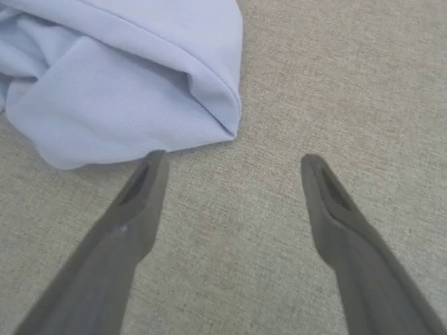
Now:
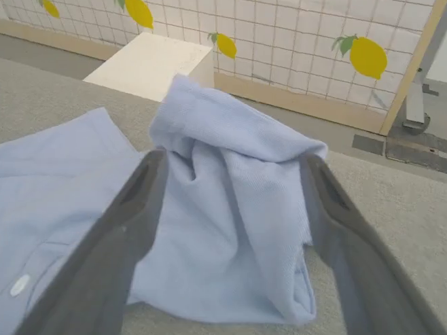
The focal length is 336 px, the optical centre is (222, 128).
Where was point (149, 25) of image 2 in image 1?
out of view
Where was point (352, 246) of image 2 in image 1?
on the gripper
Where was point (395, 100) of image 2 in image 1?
out of view
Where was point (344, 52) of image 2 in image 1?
out of view
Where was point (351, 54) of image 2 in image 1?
out of view
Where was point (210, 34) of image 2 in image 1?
out of view
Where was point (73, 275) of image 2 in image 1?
on the gripper
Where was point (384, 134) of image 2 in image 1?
out of view
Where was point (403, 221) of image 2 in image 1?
out of view
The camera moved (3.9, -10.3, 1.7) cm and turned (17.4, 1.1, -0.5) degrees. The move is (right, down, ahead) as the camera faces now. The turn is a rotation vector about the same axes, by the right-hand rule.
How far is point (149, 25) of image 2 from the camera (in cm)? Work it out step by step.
Match in image 1: out of view, so can't triangulate
Depth ≈ 91.0 cm
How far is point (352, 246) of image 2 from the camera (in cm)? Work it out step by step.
Match in image 1: it moves with the camera, so can't triangulate
Depth ≈ 7.5 cm
